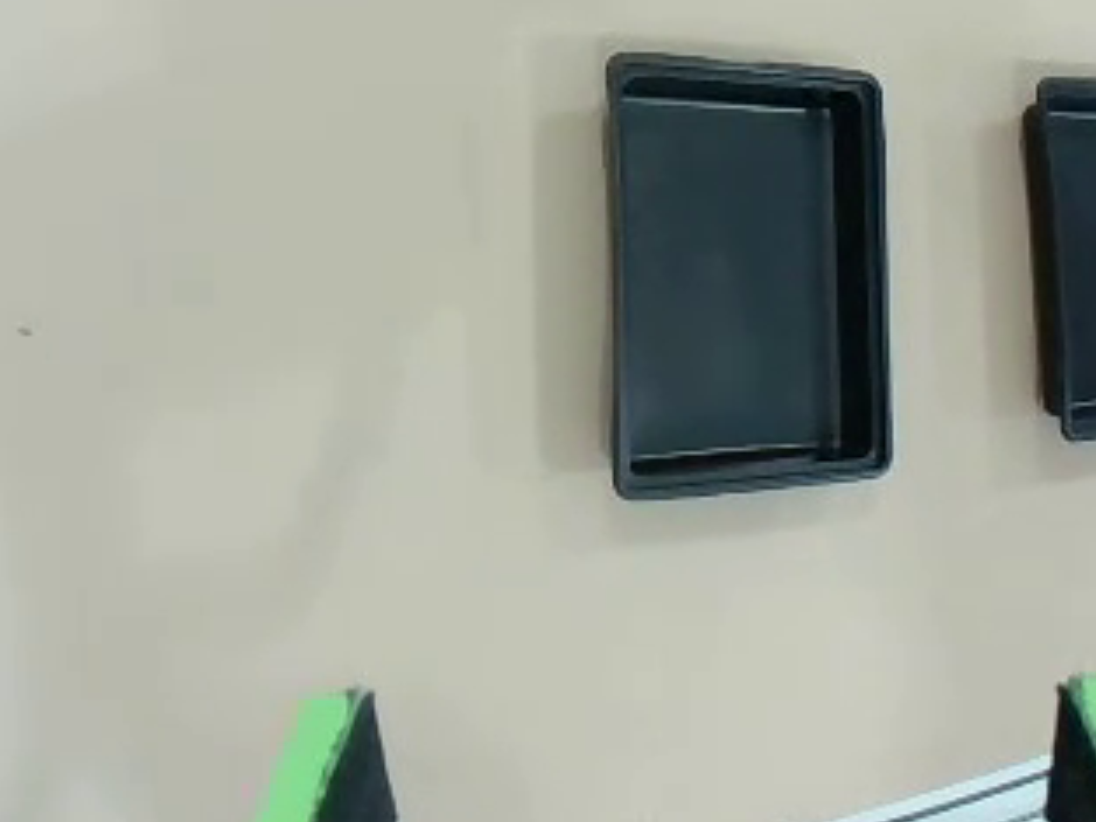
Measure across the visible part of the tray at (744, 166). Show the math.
Real size ≈ 18.8 cm
Opposite edges: (746, 69), (752, 489)
Size in the image = √((752 − 746)² + (489 − 69)²) = 420 px
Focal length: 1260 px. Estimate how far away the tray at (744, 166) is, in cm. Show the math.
Distance = focal length × real size ÷ size in the image = 1260 × 18.8 ÷ 420 = 56.4 cm
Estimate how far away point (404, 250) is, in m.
0.515
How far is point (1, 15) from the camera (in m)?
0.439
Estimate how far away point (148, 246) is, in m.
0.469
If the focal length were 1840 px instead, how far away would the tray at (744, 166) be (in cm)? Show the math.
Distance = focal length × real size ÷ size in the image = 1840 × 18.8 ÷ 420 = 82.4 cm
